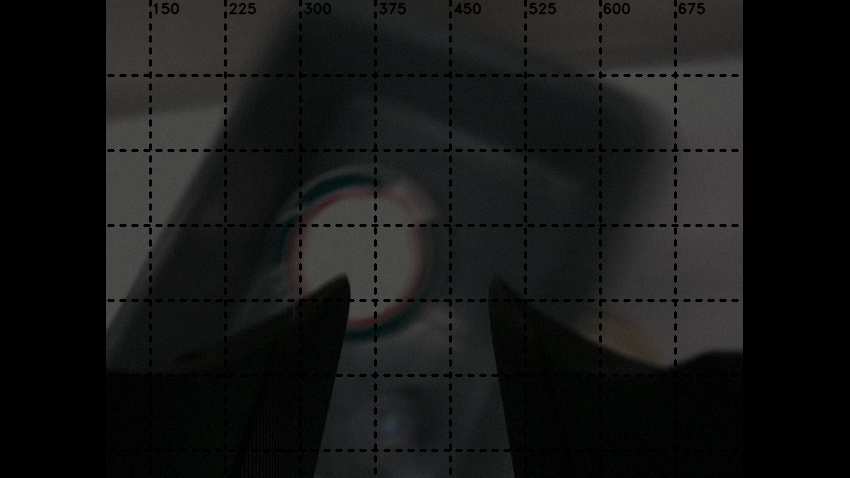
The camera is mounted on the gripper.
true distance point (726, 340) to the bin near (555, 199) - 22.7cm
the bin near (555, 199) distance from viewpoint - 44.8cm
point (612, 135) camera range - 34.4cm
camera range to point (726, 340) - 40.0cm
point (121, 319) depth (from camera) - 34.3cm
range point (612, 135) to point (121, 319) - 46.4cm
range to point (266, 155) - 40.5cm
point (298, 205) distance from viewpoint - 46.2cm
